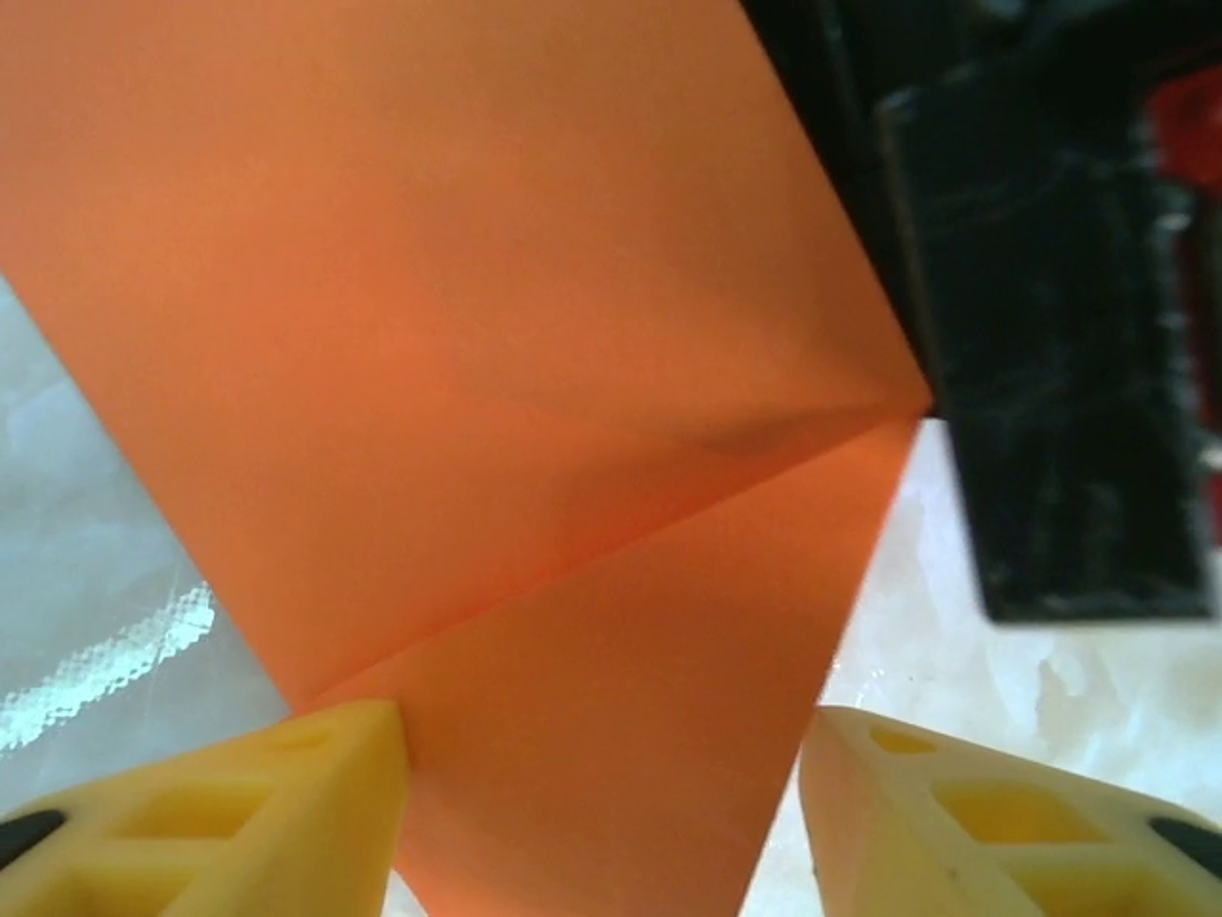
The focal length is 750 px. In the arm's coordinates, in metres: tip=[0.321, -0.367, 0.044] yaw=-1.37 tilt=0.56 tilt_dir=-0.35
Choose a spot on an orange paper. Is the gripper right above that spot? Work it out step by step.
Orange paper: at (468, 314)
Spot straight below the gripper: (605, 739)
Offset right in the picture ~ -0.020 m
Offset up in the picture ~ 0.048 m
Picture right, in the arm's axes = (cos(yaw), sin(yaw)) = (cos(-1.37), sin(-1.37)) = (0.199, -0.980)
Picture up, in the arm's axes = (-sin(yaw), cos(yaw)) = (0.980, 0.199)
Move = offset right * picture right + offset up * picture up = -0.020 * (0.199, -0.980) + 0.048 * (0.980, 0.199) = (0.043, 0.029) m
New position = tip + move = (0.321, -0.367) + (0.043, 0.029) = (0.364, -0.338) m
Distance to move = sqrt(0.043**2 + 0.029**2) = 0.052 m
Lined up (within 0.02 m)? 0.052 >= 0.02, so no
